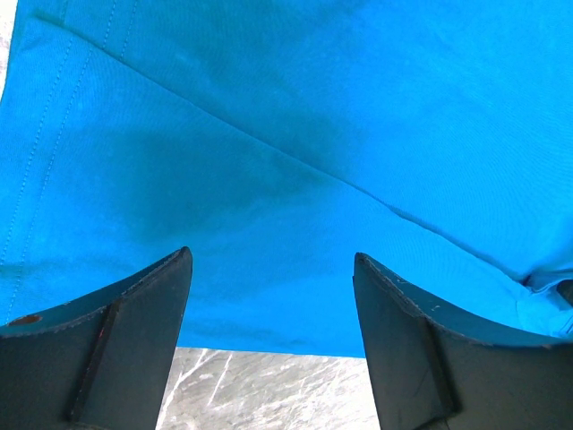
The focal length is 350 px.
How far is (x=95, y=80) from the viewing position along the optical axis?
138 mm

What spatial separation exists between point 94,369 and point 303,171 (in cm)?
13.9

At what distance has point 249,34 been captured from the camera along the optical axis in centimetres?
15.1

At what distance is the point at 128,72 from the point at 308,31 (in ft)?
0.266

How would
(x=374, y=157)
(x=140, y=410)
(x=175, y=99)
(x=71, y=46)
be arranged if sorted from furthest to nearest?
1. (x=374, y=157)
2. (x=175, y=99)
3. (x=71, y=46)
4. (x=140, y=410)

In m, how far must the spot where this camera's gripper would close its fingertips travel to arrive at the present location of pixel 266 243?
0.054

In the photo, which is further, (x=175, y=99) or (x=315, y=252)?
(x=315, y=252)

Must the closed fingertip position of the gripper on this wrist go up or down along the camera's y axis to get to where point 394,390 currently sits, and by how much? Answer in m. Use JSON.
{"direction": "down", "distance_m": 0.029}

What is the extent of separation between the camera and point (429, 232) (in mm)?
252

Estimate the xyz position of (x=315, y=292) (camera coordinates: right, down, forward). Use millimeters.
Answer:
(21, 51, 236)

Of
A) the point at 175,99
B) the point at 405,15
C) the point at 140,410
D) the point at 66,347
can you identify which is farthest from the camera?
the point at 405,15

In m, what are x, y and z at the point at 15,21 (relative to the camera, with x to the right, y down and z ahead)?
(-0.095, -0.069, 0.122)

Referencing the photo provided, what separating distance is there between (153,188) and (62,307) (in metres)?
0.087

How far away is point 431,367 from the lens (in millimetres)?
70

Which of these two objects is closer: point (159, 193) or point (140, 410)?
point (140, 410)

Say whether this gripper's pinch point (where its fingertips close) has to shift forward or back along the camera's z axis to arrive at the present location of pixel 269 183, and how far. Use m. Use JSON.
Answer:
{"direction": "forward", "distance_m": 0.038}

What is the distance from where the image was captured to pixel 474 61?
0.201 meters

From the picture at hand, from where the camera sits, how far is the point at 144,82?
0.144 m

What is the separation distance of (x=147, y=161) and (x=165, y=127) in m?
0.018

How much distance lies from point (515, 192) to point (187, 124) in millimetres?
250

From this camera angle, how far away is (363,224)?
0.224 m

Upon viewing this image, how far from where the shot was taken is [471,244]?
10.96 inches

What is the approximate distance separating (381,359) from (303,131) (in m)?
0.117

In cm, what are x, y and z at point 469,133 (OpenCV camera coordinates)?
(11.9, -5.4, 22.5)

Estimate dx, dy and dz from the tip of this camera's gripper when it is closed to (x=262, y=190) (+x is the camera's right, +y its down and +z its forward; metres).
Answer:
(-0.006, -0.032, 0.038)

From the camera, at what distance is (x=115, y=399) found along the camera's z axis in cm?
8.5

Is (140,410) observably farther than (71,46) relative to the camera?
No
